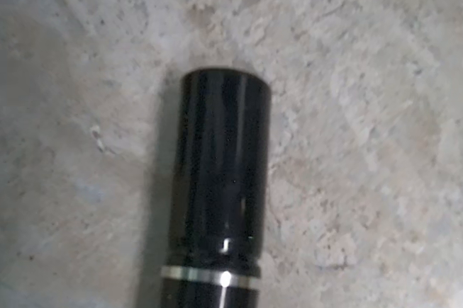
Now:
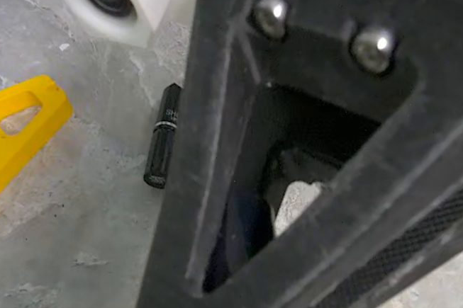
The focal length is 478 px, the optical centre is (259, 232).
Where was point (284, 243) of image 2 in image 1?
moved
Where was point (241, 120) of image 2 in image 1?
moved
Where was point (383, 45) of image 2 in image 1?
moved
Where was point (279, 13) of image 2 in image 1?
moved
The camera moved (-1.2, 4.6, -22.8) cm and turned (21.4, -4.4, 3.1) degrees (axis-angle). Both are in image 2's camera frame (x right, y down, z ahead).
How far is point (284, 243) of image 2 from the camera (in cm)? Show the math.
Match in image 1: it moved, so can't triangulate
Depth by eye ~ 8.0 cm
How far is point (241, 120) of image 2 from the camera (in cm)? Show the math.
Match in image 1: it moved, so can't triangulate
Depth by eye ~ 9.4 cm
